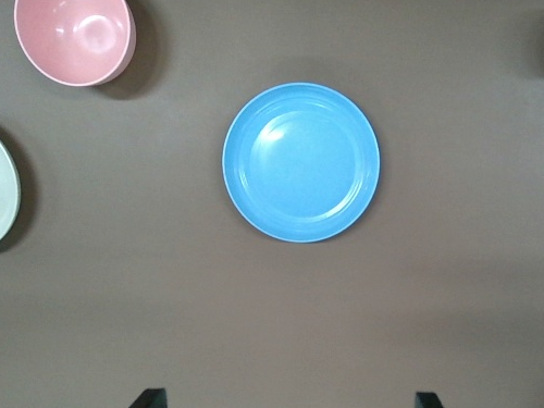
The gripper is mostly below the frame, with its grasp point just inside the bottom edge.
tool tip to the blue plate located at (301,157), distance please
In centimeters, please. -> ~42.3 cm
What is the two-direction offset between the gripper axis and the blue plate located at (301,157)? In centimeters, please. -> left: 1.2 cm, up: 13.3 cm
